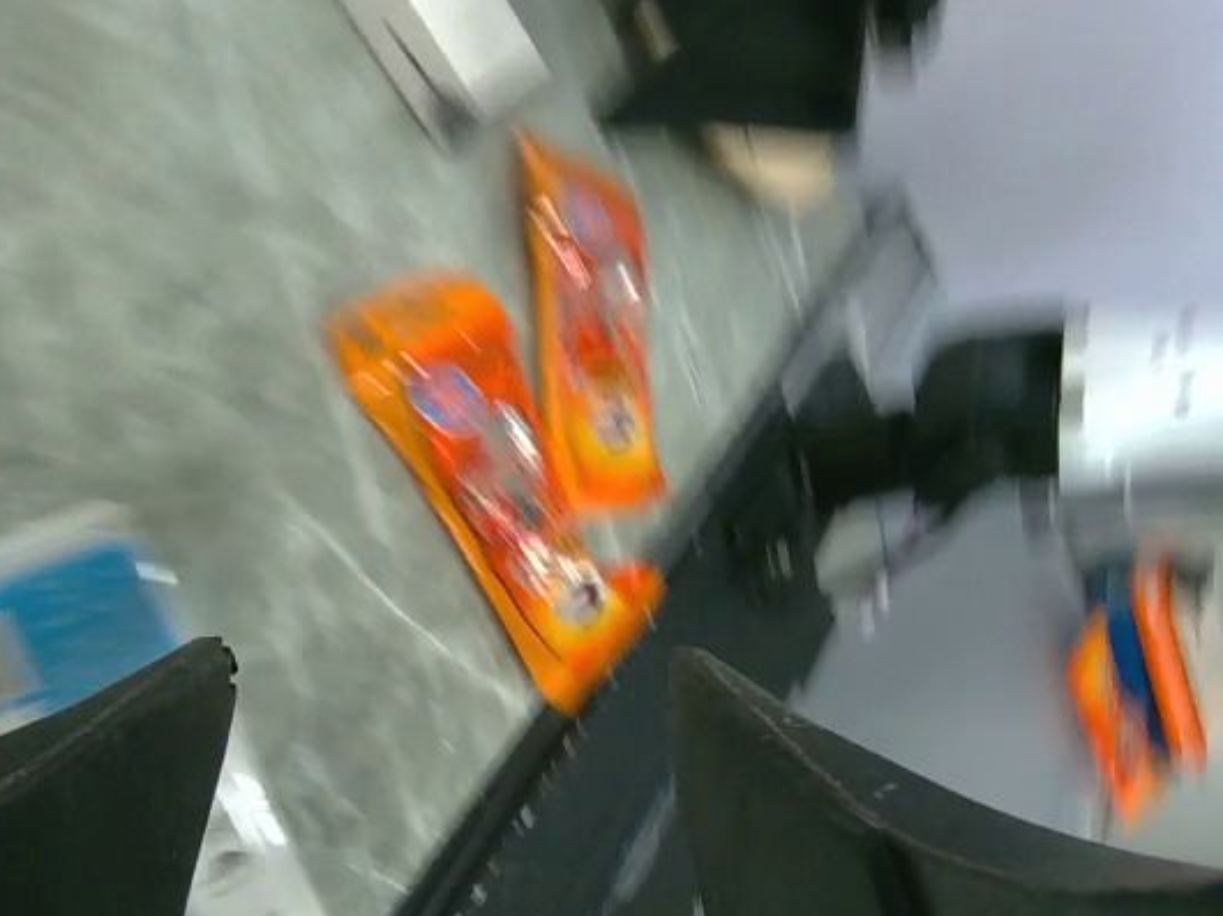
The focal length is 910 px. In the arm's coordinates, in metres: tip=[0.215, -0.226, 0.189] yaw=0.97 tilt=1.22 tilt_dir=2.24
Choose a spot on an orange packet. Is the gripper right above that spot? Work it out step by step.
Orange packet: pixel (582, 218)
Going straight down, the gripper lands at: (114, 711)
Offset right in the image ≈ 0.180 m
Offset up in the image ≈ 0.238 m
Image right, in the arm's axes = (cos(yaw), sin(yaw)) = (cos(0.97), sin(0.97)) = (0.565, 0.825)
Image up, in the arm's axes = (-sin(yaw), cos(yaw)) = (-0.825, 0.565)
Move = offset right × image right + offset up × image up = 0.180 × (0.565, 0.825) + 0.238 × (-0.825, 0.565) = (-0.095, 0.283) m
New position = tip + move = (0.215, -0.226) + (-0.095, 0.283) = (0.120, 0.057) m
Distance to move = √((-0.095)² + 0.283²) = 0.299 m
Lined up (within 0.02 m)? 0.299 ≥ 0.02, so no
